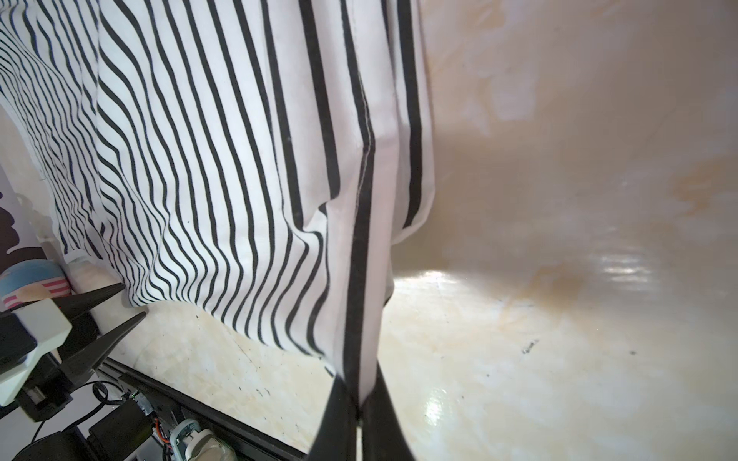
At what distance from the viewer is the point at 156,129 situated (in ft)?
0.592

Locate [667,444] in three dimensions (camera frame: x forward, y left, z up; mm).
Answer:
(95, -113, -77)

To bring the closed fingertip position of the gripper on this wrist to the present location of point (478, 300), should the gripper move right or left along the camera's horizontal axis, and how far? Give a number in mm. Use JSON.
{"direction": "right", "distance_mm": 54}

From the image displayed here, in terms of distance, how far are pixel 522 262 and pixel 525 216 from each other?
18mm

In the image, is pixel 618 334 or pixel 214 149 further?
pixel 214 149

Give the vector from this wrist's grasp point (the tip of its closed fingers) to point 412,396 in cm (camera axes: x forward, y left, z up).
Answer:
(5.4, -3.2, -4.5)

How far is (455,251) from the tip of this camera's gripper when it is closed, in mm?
60

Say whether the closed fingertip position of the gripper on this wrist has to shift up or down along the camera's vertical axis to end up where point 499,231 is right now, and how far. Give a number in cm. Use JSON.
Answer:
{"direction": "up", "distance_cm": 4.6}

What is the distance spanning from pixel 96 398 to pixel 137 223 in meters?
0.346

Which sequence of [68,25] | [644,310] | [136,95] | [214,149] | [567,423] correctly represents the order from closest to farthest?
[644,310], [567,423], [214,149], [136,95], [68,25]

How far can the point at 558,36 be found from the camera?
78 mm

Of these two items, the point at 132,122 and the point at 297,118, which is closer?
the point at 297,118

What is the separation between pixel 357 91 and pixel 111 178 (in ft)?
0.862

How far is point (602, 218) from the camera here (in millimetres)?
86

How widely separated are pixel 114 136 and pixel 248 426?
0.288 m

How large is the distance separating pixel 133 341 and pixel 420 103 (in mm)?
492

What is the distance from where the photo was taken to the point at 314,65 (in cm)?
11.0

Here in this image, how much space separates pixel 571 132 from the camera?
8.3 centimetres

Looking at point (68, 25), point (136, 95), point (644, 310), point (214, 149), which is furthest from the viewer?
point (68, 25)

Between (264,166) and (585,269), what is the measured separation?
148mm

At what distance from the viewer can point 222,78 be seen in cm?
13.8

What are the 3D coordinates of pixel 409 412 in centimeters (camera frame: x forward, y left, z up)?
(15.3, -3.0, -10.7)

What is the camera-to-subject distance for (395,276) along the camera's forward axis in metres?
0.130

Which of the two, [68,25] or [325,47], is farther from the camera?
[68,25]

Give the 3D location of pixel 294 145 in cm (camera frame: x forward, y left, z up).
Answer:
(12.5, 3.1, 3.4)

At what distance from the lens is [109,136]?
0.214m

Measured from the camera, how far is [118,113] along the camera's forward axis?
0.197 metres
